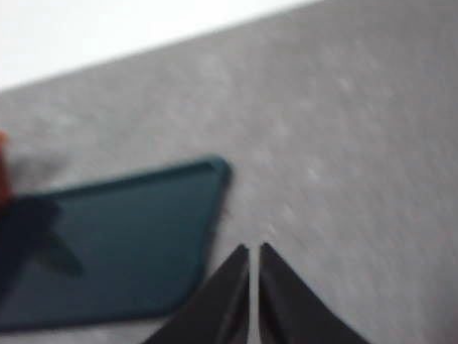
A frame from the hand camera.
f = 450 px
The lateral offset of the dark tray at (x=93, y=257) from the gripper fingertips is 127 mm to the left.
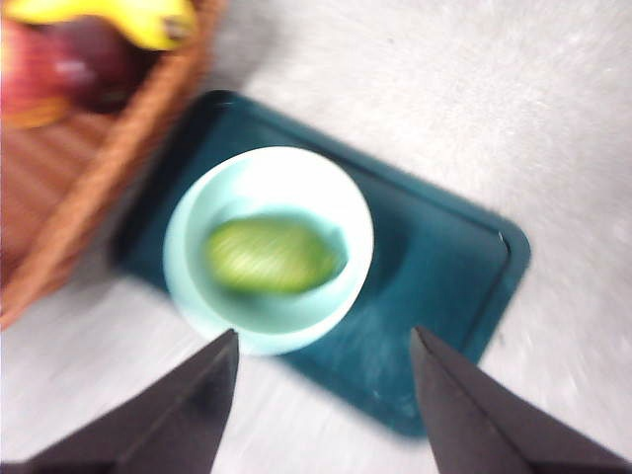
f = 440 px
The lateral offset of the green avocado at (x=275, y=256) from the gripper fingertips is 29 mm to the left.
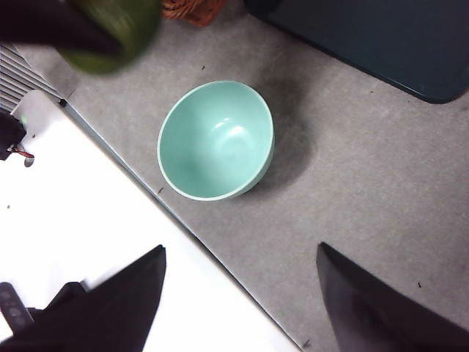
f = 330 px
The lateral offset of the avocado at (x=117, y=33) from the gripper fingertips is 53 mm to the left.
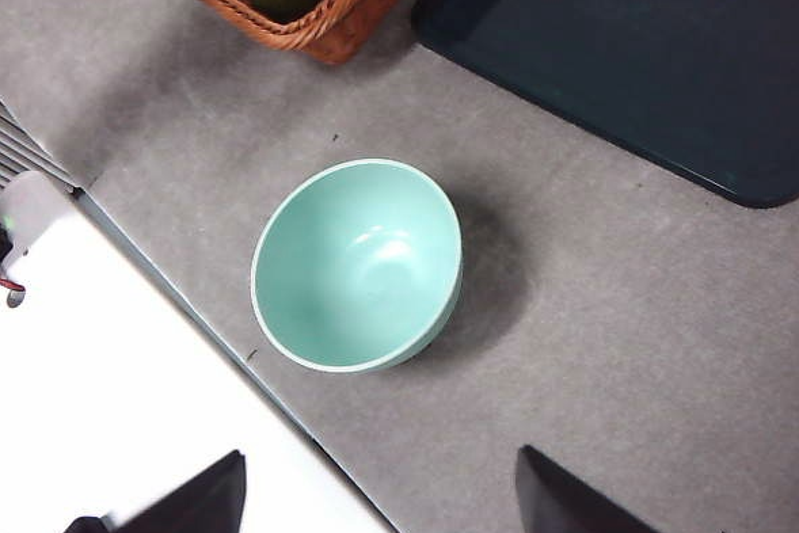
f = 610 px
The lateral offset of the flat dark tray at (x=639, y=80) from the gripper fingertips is 146 mm to the right.
